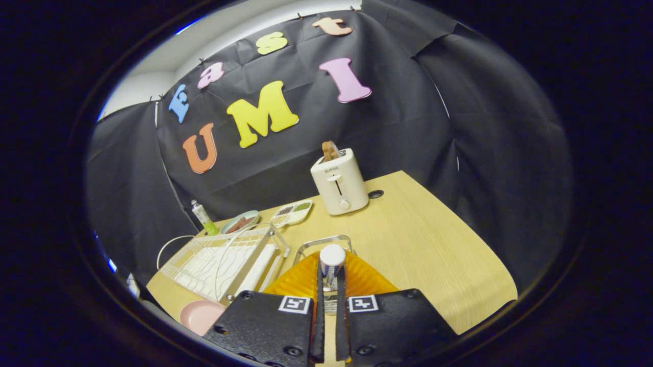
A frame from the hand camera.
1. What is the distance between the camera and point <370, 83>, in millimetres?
612mm
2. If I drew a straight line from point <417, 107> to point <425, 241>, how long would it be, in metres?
0.729m
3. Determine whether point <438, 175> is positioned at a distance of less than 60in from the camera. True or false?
true
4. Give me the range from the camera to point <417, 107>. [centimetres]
62.5cm
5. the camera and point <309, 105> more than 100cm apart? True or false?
false
